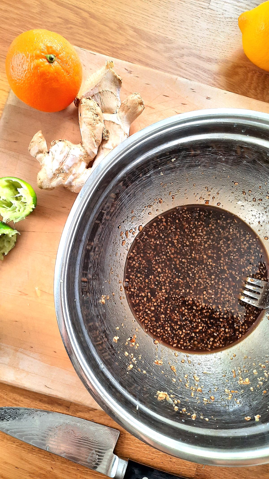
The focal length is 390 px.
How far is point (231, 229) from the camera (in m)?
0.43
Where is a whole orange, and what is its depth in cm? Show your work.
Pixel: (44, 70)
Edges: (22, 33), (65, 107)
Size in pixels = sqrt((65 - 22)**2 + (107 - 33)**2) = 86 px
True size ~ 7.8 cm
Distance from the camera = focal length * true size / size in pixels = 390 * 7.8 / 86 = 35.4 cm
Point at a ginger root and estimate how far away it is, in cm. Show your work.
Pixel: (92, 131)
Edges: (45, 188), (121, 80)
Size in pixels = sqrt((121 - 45)**2 + (188 - 80)**2) = 132 px
True size ~ 12.8 cm
Distance from the camera = focal length * true size / size in pixels = 390 * 12.8 / 132 = 37.8 cm
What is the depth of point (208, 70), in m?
0.42
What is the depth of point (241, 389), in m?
0.40
